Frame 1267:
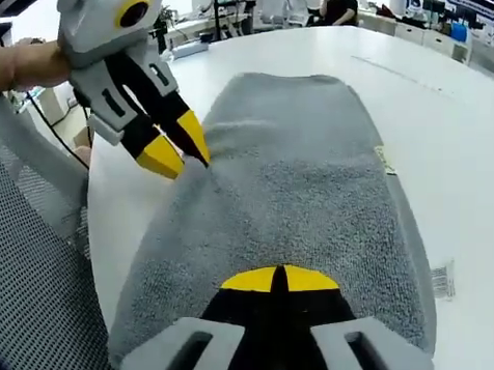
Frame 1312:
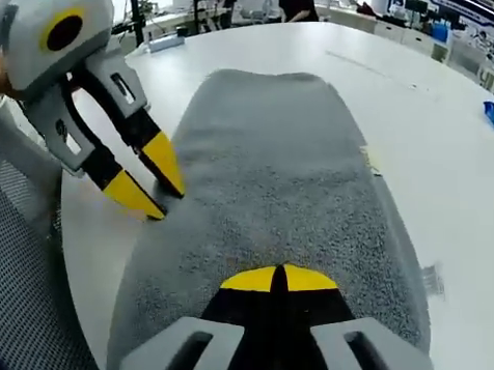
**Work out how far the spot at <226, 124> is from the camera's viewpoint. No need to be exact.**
22 centimeters

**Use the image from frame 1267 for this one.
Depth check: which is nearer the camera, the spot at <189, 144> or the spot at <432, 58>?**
the spot at <189, 144>

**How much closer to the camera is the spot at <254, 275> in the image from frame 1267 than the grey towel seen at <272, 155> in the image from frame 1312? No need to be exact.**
9 centimeters

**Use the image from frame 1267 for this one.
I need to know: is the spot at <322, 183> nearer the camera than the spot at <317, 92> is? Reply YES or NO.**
YES

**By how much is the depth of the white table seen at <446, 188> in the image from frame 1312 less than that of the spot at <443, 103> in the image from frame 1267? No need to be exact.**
9 centimeters

